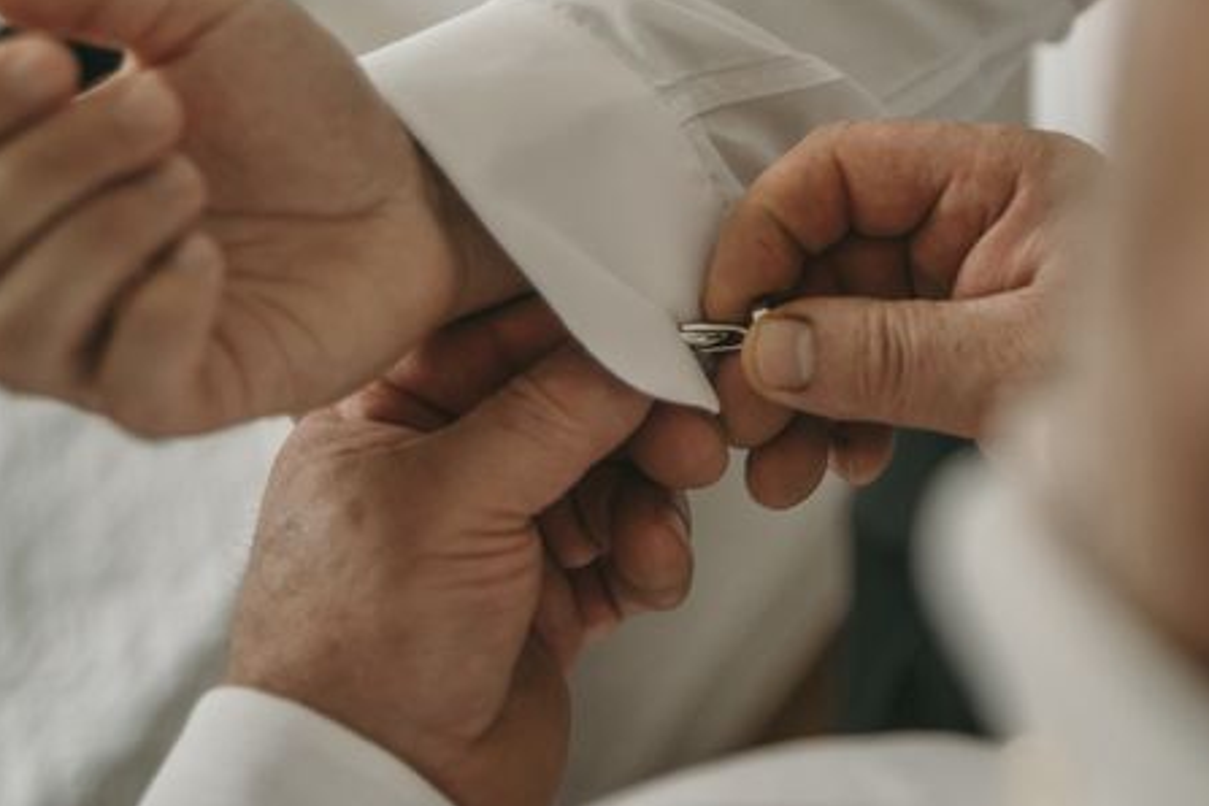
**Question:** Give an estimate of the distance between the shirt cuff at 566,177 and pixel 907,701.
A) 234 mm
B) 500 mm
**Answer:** A

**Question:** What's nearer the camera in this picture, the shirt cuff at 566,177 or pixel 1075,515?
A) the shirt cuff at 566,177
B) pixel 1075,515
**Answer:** B

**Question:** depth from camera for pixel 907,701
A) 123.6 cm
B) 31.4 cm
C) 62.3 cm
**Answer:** C

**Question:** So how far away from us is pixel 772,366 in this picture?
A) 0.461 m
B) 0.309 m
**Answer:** A

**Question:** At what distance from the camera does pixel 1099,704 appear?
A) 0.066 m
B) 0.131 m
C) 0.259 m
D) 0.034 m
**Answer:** C

